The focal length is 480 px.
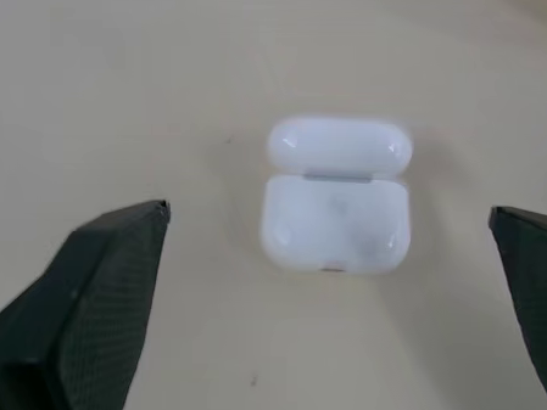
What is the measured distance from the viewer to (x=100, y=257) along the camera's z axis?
7.0cm

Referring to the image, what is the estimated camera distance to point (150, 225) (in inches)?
3.58

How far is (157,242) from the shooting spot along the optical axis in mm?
96

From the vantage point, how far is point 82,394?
0.065 m

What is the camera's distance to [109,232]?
76mm
